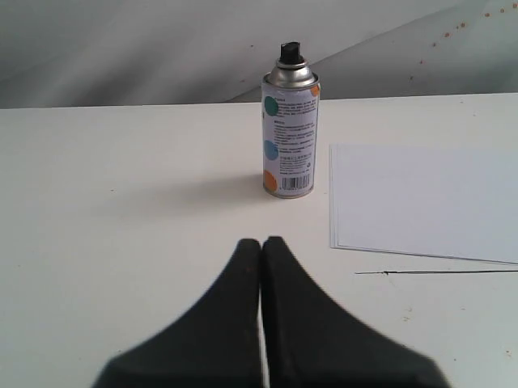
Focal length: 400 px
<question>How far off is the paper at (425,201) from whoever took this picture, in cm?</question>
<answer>44.4</answer>
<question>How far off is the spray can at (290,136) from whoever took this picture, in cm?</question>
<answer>41.0</answer>
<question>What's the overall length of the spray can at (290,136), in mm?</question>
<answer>169</answer>
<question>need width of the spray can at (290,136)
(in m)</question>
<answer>0.057</answer>
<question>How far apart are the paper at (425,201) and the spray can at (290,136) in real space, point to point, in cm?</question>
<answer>17.1</answer>
